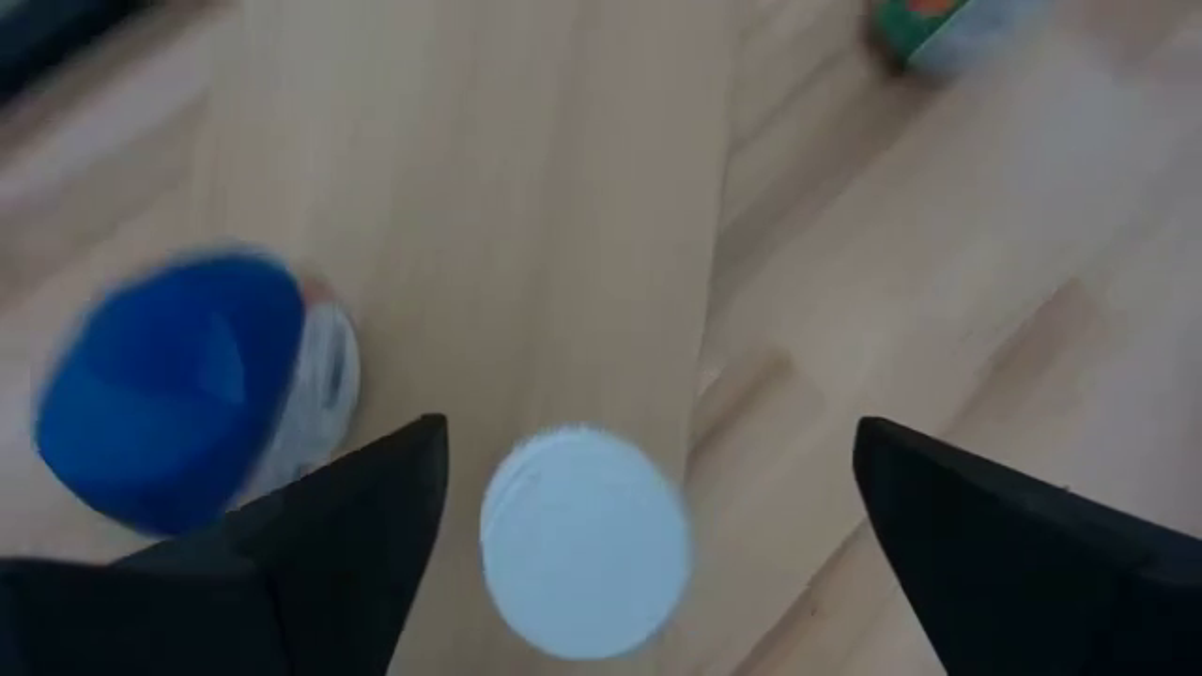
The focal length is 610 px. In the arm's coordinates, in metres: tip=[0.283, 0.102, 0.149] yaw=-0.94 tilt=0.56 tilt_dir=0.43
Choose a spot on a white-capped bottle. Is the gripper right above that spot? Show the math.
White-capped bottle: pixel (585, 541)
Spot straight below the gripper: (639, 451)
Error right in the picture ≈ -0.012 m
Error up in the picture ≈ -0.018 m
Picture right, in the arm's axes = (cos(yaw), sin(yaw)) = (cos(-0.94), sin(-0.94)) = (0.590, -0.808)
Picture up, in the arm's axes = (-sin(yaw), cos(yaw)) = (0.808, 0.590)
Move = error right · picture right + error up · picture up = -0.012 · (0.590, -0.808) + (-0.018) · (0.808, 0.590) = (-0.022, -0.001) m
Target = tip + move = (0.283, 0.102) + (-0.022, -0.001) = (0.261, 0.101) m
Distance to move = √((-0.022)² + (-0.001)²) = 0.022 m
Lined up (within 0.02 m)? 0.022 ≥ 0.02, so no
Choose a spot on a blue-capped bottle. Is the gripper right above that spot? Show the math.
Blue-capped bottle: pixel (173, 391)
Spot straight below the gripper: (639, 451)
Error right in the picture ≈ -0.097 m
Error up in the picture ≈ 0.011 m
Picture right, in the arm's axes = (cos(yaw), sin(yaw)) = (cos(-0.94), sin(-0.94)) = (0.590, -0.808)
Picture up, in the arm's axes = (-sin(yaw), cos(yaw)) = (0.808, 0.590)
Move = error right · picture right + error up · picture up = -0.097 · (0.590, -0.808) + 0.011 · (0.808, 0.590) = (-0.048, 0.085) m
Target = tip + move = (0.283, 0.102) + (-0.048, 0.085) = (0.235, 0.187) m
Distance to move = √((-0.048)² + 0.085²) = 0.098 m
Lined up (within 0.02 m)? 0.098 ≥ 0.02, so no
